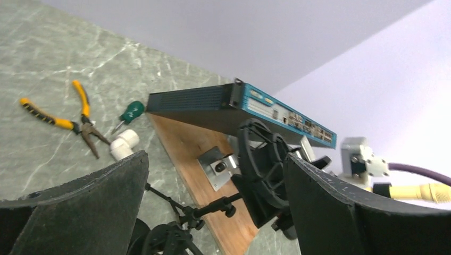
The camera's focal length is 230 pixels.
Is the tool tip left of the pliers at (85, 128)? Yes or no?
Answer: No.
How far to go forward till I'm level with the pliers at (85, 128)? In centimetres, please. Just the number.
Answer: 18.7
